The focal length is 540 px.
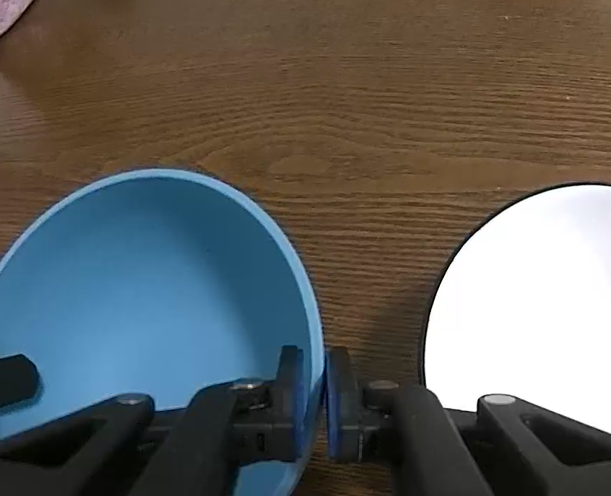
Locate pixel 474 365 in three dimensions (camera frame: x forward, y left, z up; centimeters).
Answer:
(17.6, -5.8, -4.1)

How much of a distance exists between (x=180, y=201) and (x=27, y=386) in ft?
0.305

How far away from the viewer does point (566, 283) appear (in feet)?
0.608

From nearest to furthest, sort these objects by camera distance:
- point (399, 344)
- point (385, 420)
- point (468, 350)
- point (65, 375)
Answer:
1. point (385, 420)
2. point (468, 350)
3. point (65, 375)
4. point (399, 344)

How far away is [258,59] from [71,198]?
6.71 inches

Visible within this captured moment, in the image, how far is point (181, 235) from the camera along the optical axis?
7.74 inches

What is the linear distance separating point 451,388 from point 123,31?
0.350 meters

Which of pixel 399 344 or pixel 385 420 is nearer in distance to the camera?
pixel 385 420

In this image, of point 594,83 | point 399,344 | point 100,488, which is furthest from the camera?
point 594,83

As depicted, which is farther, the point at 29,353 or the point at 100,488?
the point at 29,353

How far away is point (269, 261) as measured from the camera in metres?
0.172

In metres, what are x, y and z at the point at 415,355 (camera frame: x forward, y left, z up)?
(0.221, -0.046, -0.046)

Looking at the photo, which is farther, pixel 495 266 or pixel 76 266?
pixel 76 266

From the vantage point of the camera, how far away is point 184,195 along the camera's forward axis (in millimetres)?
186

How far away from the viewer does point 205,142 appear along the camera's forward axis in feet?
0.983

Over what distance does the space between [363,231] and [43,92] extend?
28.3cm

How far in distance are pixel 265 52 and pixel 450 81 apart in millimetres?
117

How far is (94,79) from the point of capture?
1.166ft

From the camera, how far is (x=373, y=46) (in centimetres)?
29.8

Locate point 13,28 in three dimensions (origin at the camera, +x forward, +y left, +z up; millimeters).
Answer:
(434, 285, 210)

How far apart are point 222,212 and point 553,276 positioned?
0.122 meters

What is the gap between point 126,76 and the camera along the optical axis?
34.7 centimetres

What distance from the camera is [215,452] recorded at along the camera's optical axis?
0.240 ft
